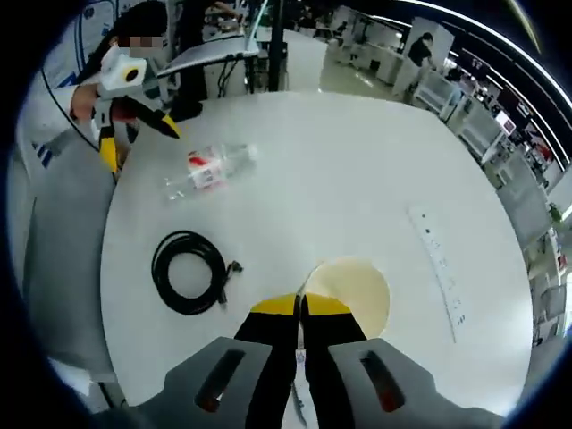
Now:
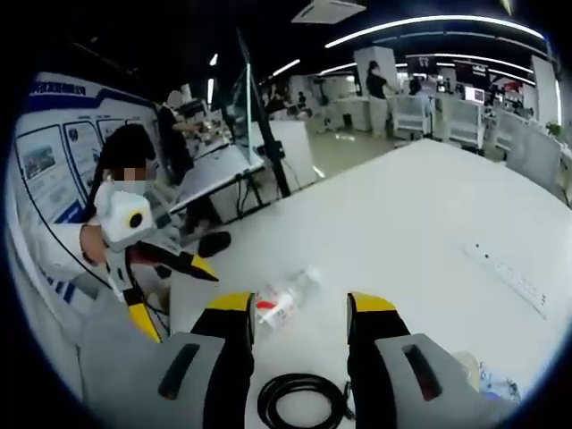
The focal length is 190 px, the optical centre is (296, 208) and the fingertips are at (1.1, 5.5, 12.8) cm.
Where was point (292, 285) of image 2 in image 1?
[229, 153]
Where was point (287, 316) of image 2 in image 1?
[213, 180]
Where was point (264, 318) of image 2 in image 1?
[192, 174]
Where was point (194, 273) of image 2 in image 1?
[161, 128]
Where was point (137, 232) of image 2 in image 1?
[128, 86]
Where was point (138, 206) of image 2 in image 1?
[138, 63]
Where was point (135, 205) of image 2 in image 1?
[135, 62]
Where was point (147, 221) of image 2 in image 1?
[140, 77]
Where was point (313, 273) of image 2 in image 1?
[254, 152]
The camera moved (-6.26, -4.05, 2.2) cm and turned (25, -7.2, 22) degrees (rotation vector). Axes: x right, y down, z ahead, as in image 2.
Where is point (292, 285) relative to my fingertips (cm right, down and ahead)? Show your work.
In image 1: (229, 153)
Lens distortion: too large to triangulate
Depth ≈ 26.0 cm
Right of the camera ≈ -0.6 cm
Down from the camera ≈ 11.3 cm
Offset = (right, down, depth) - fingertips = (-0.6, 11.3, 26.0) - (1.1, 5.5, 12.8) = (-1.7, 5.8, 13.2) cm
If I closed now, would that point be between the fingertips? no
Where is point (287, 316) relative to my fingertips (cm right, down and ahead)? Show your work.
In image 1: (213, 180)
Lens distortion: too large to triangulate
Depth ≈ 24.4 cm
Right of the camera ≈ -1.4 cm
Down from the camera ≈ 15.9 cm
Offset = (right, down, depth) - fingertips = (-1.4, 15.9, 24.4) - (1.1, 5.5, 12.8) = (-2.5, 10.4, 11.6) cm
If I closed now, would that point be between the fingertips? no
